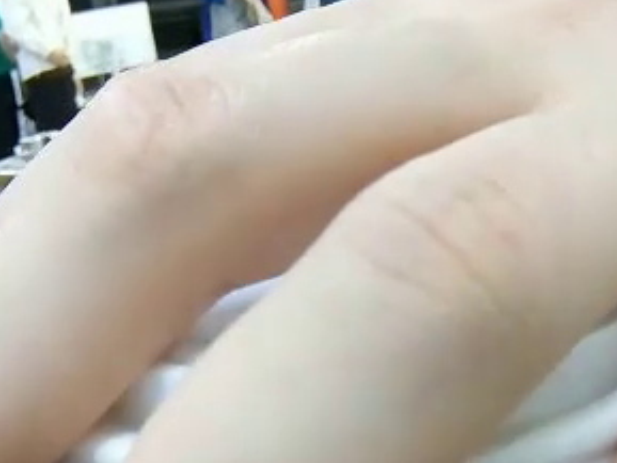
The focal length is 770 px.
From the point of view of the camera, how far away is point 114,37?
499.0 cm

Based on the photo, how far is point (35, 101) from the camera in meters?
4.11

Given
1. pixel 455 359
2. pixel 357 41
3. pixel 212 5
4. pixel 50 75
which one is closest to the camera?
pixel 455 359

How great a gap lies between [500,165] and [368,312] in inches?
0.73

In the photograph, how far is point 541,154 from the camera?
0.230 ft

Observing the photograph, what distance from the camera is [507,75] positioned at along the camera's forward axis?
0.08 meters

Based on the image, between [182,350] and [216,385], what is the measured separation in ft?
0.06

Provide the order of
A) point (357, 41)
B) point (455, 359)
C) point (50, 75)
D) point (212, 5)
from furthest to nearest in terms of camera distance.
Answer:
point (212, 5) > point (50, 75) > point (357, 41) > point (455, 359)

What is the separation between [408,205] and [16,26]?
4.34m

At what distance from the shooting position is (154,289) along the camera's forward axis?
0.251 ft

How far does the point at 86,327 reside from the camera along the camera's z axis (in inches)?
2.94

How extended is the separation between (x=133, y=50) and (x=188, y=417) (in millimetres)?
5318

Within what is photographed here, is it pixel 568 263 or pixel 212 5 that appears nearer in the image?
pixel 568 263

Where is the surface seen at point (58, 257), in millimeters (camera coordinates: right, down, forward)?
(-25, 2, 75)

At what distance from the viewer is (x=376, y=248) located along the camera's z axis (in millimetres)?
65

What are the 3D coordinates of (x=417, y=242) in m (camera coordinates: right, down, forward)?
(0.009, 0.001, 0.064)

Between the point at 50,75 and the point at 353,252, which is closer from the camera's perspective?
the point at 353,252

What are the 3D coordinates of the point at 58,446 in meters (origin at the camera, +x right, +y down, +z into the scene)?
(-0.027, 0.022, 0.077)

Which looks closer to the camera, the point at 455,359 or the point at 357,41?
the point at 455,359

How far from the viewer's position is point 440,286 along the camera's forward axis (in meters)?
0.06

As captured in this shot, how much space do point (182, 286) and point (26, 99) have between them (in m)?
4.39

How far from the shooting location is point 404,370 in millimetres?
62
